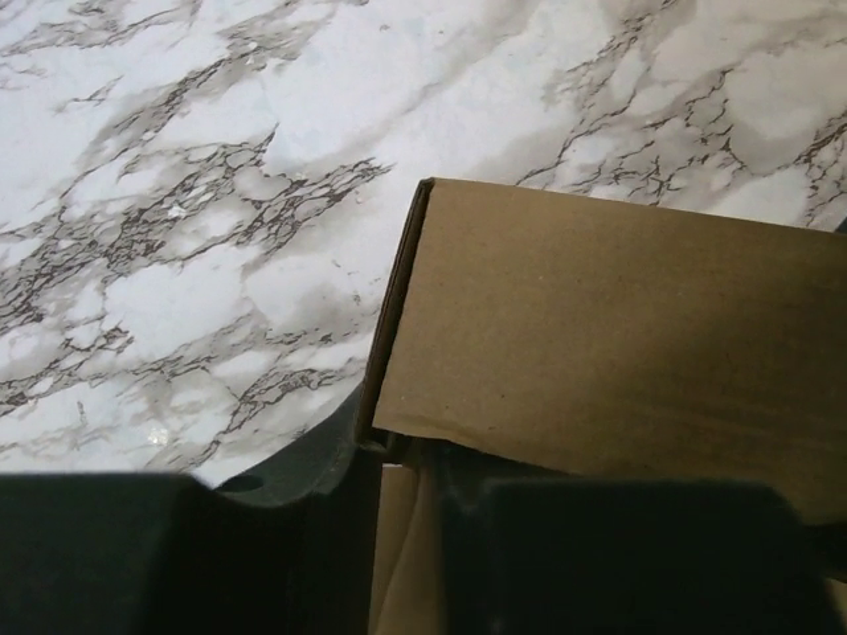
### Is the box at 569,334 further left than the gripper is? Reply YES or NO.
NO

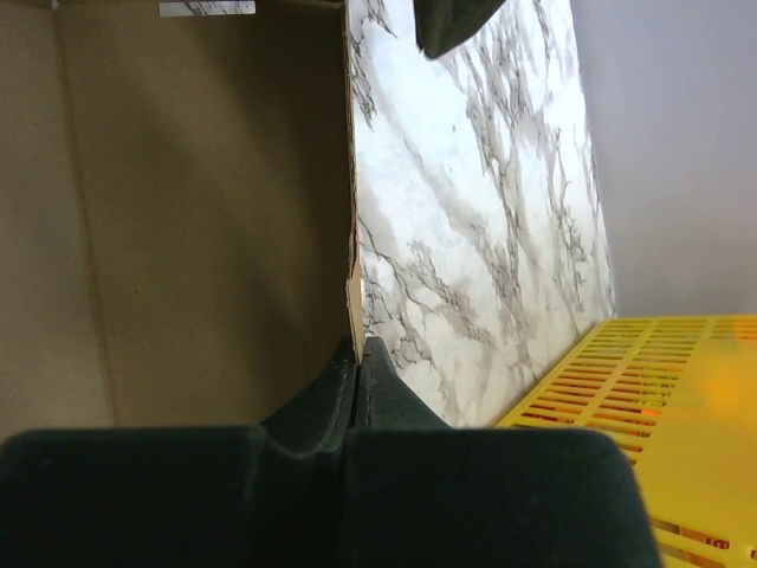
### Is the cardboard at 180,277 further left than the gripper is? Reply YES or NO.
YES

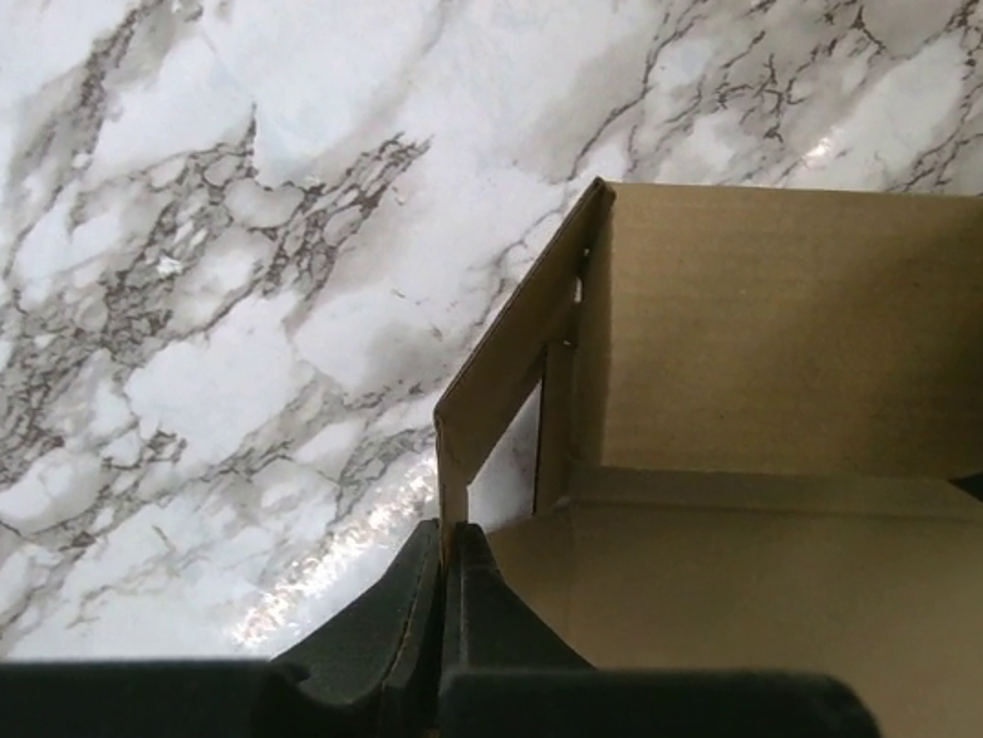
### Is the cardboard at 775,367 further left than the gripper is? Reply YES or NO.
NO

